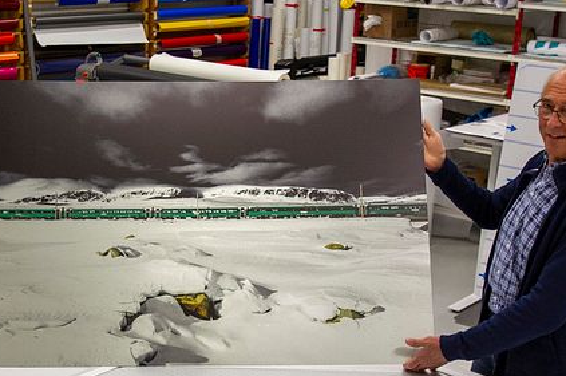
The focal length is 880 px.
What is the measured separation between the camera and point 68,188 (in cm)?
207

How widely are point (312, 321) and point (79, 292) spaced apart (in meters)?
0.55

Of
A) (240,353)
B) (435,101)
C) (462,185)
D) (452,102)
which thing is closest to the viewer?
(240,353)

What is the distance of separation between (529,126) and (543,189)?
2.08m

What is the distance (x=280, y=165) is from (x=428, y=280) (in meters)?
0.45

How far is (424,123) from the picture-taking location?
2.42m

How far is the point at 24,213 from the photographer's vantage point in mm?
2056

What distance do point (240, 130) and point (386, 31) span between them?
190 inches

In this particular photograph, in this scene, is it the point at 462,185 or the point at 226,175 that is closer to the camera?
the point at 226,175

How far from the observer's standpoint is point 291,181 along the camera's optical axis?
2146 millimetres

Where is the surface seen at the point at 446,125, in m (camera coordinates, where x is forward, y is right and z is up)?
(6.35, 1.15, 0.44)

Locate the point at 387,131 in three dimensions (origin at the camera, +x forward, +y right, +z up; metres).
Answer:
(2.19, 0.25, 0.14)

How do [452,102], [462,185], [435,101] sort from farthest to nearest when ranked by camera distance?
[452,102] > [435,101] > [462,185]

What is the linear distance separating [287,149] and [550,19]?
472 cm

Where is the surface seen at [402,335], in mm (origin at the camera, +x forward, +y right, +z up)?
(2080, 280, -347)

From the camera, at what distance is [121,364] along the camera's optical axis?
6.50 ft

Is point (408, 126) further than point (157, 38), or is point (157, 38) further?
point (157, 38)

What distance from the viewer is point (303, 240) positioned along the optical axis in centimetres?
213

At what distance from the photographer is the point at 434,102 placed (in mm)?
5276

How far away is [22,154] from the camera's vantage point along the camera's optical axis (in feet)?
6.77

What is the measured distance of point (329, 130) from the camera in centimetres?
218

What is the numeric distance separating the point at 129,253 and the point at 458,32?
5.16 m

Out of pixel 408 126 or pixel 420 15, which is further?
pixel 420 15
